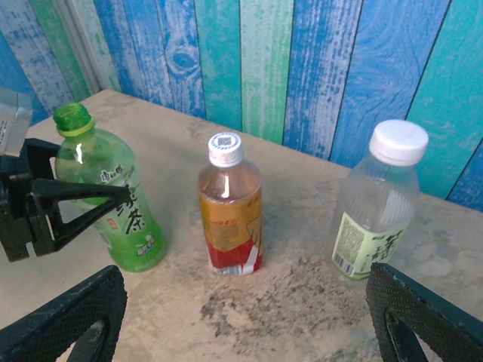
1. what is distance of the white cap to the camera
Estimated at 22.1cm.
2. Width of the amber bottle at <230, 219> please.
About 6.0cm across.
3. The green bottle at <124, 219> — depth?
Depth: 31.1cm.
4. Judging from the image, how far is the white cap at <398, 141> from the amber bottle at <230, 219>?
roughly 15.9cm
